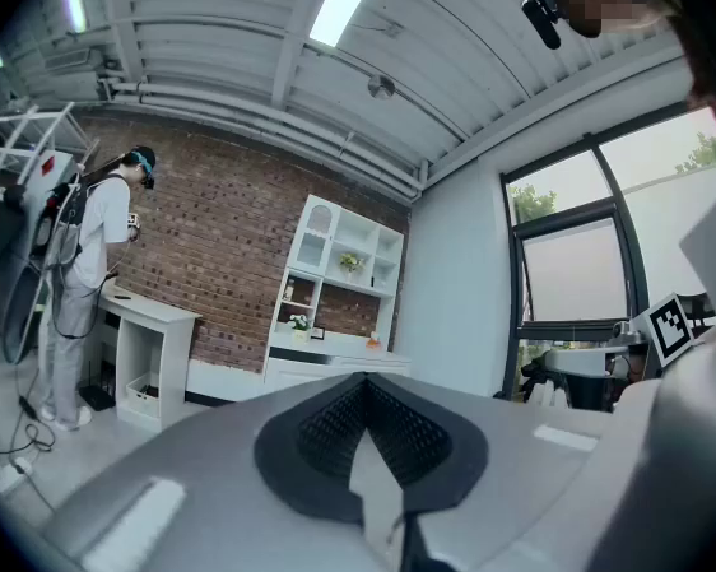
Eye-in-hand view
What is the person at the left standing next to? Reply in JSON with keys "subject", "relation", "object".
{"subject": "person", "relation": "next to", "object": "white desk"}

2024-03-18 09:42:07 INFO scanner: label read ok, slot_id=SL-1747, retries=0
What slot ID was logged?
SL-1747

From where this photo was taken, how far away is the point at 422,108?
approx. 139cm

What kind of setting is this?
An indoor room, like a workshop or lab

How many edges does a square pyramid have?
Eight

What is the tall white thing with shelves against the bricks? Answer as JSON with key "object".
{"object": "shelving cabinet"}

